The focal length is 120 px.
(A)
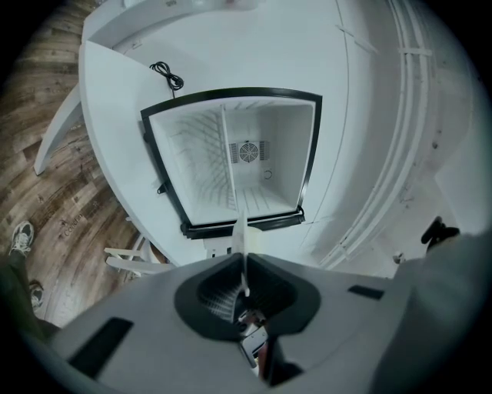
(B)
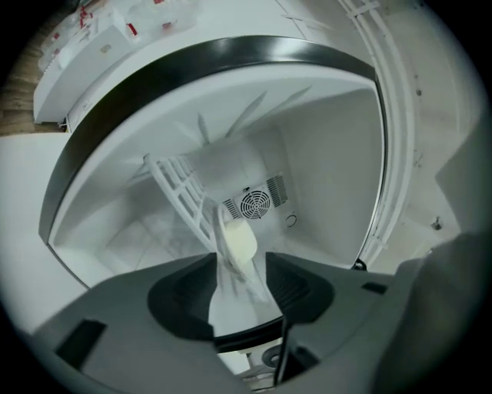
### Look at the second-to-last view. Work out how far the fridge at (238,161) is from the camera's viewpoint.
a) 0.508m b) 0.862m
a

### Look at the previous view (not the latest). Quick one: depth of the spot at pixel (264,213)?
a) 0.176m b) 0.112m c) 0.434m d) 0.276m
c

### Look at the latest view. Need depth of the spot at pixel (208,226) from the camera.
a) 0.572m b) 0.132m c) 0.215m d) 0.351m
b

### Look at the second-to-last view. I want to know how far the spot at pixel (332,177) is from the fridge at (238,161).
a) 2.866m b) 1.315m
b

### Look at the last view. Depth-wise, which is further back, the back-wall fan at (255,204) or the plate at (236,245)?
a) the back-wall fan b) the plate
a

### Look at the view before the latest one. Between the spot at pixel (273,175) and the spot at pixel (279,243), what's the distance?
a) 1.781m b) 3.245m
a

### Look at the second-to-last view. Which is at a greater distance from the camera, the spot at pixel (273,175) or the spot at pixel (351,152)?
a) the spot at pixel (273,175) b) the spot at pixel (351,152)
b

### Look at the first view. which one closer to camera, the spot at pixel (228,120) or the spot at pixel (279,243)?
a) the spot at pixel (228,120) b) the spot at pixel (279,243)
a

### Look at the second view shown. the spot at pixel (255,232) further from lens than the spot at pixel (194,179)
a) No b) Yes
b

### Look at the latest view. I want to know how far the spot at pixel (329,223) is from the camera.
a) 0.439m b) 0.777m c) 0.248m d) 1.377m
c

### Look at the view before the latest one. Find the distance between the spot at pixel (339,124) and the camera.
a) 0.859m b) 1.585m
a

